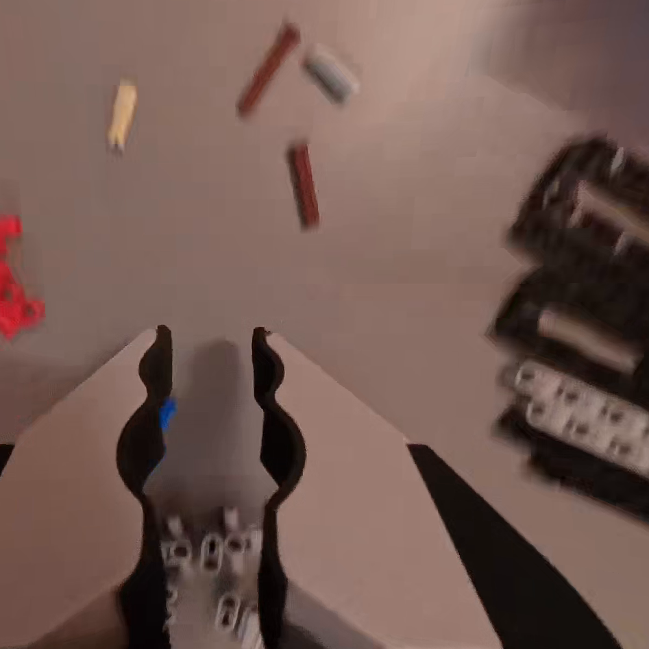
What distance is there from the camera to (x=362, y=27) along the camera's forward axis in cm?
16.7

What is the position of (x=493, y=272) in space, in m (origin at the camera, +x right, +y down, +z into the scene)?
(0.048, -0.014, 0.185)

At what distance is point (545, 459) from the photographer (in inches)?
7.57

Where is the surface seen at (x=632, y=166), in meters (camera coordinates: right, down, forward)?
(0.081, -0.041, 0.179)

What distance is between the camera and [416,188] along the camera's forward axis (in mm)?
177

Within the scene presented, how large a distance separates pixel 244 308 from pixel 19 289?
7.0cm

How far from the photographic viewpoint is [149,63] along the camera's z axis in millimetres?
157

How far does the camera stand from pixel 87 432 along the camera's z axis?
88 mm

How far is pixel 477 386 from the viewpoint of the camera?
0.628 feet

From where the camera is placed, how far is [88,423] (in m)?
0.090

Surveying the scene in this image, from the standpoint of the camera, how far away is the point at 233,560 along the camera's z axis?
183 mm

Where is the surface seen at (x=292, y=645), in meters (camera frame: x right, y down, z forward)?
(-0.005, 0.044, 0.071)

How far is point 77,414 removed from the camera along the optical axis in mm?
92

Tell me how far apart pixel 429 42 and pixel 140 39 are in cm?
7.9
